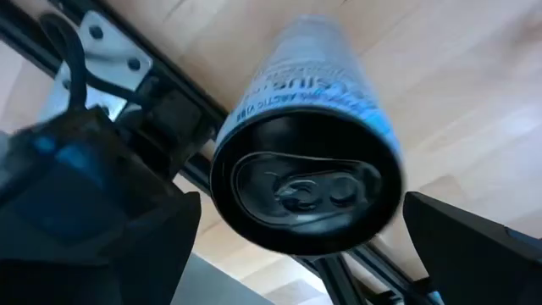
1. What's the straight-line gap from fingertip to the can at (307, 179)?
Approx. 3.2 centimeters.
